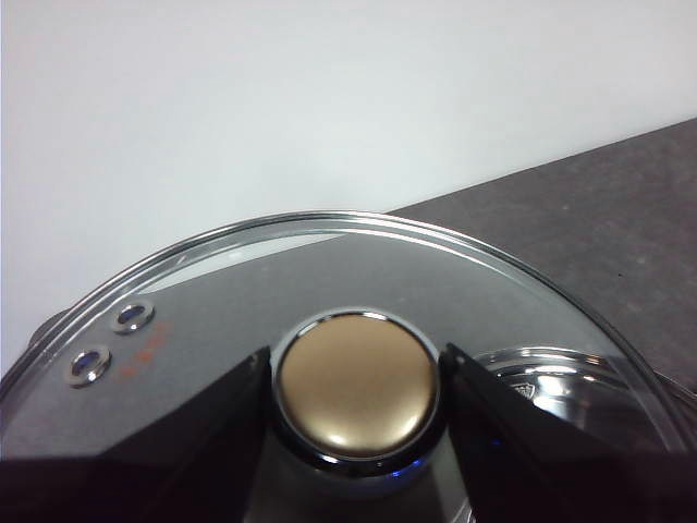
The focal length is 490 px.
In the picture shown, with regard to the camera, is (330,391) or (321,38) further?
(321,38)

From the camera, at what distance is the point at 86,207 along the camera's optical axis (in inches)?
27.74

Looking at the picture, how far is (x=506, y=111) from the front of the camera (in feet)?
2.637

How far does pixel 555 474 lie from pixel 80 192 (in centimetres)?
75.3

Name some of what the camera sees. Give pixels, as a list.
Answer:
- glass lid (327,262)

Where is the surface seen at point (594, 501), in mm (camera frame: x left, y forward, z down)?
(-29, 61, 29)

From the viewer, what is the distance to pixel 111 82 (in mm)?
619

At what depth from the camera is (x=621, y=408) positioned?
0.532ft

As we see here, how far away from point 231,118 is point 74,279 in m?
0.353

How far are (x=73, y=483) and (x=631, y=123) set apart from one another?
3.357ft

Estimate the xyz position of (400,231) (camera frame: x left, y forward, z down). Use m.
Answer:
(-0.019, 0.214, -0.013)

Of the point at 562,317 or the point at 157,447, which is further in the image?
the point at 562,317

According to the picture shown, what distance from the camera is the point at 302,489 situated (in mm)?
113

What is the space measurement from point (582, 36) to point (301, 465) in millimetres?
845

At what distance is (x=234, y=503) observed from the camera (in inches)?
3.87

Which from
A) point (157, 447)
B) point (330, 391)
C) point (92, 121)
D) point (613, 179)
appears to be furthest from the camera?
point (613, 179)

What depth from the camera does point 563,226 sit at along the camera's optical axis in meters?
0.751

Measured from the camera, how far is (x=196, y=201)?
74.5 cm
